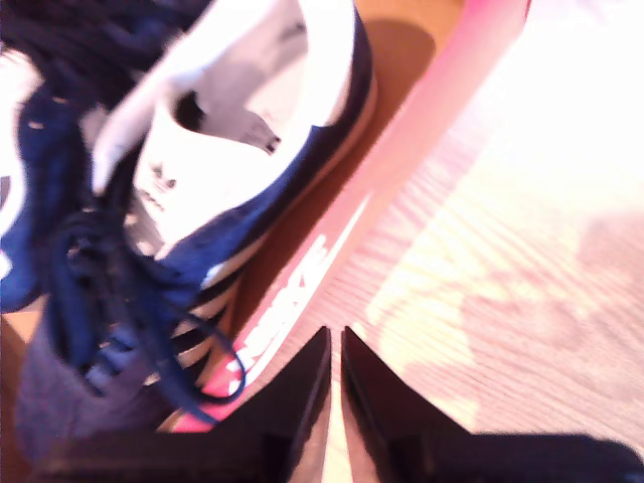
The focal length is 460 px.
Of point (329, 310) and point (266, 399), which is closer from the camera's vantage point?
point (266, 399)

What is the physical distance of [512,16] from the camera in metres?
0.20

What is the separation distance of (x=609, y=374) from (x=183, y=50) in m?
0.24

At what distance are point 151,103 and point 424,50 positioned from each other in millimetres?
142

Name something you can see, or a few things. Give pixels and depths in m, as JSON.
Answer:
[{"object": "table", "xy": [523, 253], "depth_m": 0.227}]

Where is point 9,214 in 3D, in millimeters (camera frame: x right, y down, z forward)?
(-129, -11, 187)

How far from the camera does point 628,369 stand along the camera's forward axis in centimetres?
21.2

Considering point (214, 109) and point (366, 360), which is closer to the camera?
point (366, 360)

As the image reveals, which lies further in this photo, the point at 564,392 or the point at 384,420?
the point at 564,392

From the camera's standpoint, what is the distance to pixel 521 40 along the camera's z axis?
0.24m

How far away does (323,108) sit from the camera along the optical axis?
0.552 ft

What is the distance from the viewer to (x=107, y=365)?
0.635 feet

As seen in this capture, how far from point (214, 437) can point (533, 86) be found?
9.40 inches

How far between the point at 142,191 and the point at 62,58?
0.225 ft

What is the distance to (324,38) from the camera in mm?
168

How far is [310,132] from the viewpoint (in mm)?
169

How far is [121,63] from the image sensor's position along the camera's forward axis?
20.1cm

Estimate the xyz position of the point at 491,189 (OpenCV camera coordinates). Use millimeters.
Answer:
(83, -26, 234)
